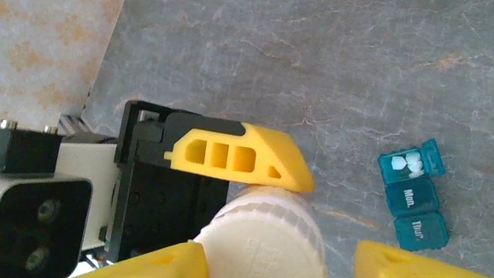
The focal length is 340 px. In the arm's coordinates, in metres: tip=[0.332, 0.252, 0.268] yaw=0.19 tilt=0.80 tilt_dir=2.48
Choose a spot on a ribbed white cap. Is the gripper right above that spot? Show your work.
Ribbed white cap: at (262, 242)
Going straight down, the gripper lands at: (278, 256)
Offset right in the picture: about -0.002 m
Offset up in the picture: about 0.004 m
Picture right, in the arm's axes = (cos(yaw), sin(yaw)) = (cos(0.19), sin(0.19)) = (0.982, 0.189)
Picture up, in the arm's axes = (-sin(yaw), cos(yaw)) = (-0.189, 0.982)
Move = offset right * picture right + offset up * picture up = -0.002 * (0.982, 0.189) + 0.004 * (-0.189, 0.982) = (-0.003, 0.004) m
New position = tip + move = (0.332, 0.252) + (-0.003, 0.004) = (0.329, 0.256) m
Distance to move = sqrt((-0.003)^2 + 0.004^2) = 0.005 m
Lined up (within 0.02 m)? 0.005 < 0.02, so yes
